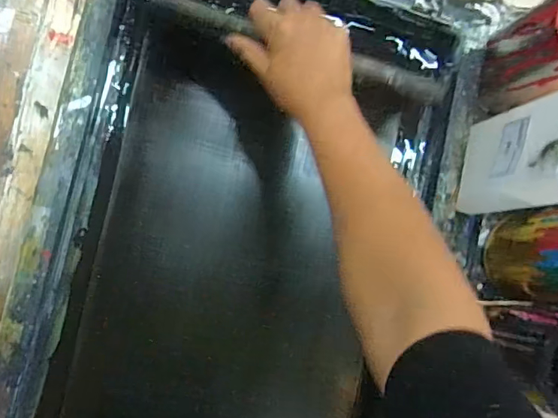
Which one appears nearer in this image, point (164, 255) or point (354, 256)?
point (354, 256)

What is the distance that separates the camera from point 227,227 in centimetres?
54.9

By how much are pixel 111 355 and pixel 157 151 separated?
9.14 inches

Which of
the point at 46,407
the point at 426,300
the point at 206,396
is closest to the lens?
the point at 426,300

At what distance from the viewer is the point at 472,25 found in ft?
2.04

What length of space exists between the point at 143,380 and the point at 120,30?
391 millimetres

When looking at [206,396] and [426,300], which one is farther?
[206,396]

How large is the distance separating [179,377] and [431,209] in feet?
1.15

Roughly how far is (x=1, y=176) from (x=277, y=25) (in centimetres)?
33.9

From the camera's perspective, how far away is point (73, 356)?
45.8 centimetres

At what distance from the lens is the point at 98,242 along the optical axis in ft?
1.60

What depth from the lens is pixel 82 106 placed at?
47.2cm

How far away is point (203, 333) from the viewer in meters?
0.53

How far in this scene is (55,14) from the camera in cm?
53.6

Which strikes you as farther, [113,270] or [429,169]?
[429,169]

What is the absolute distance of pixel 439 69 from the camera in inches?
24.63

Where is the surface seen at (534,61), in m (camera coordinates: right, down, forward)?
(0.275, -0.155, 0.579)

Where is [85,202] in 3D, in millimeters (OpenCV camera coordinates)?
(-211, -5, 491)

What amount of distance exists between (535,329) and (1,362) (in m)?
0.54

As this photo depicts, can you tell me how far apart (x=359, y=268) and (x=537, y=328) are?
253 mm

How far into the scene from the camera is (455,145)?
591mm

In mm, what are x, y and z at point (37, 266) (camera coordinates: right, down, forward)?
(-237, 57, 431)

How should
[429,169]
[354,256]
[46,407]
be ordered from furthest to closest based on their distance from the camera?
[429,169] → [46,407] → [354,256]
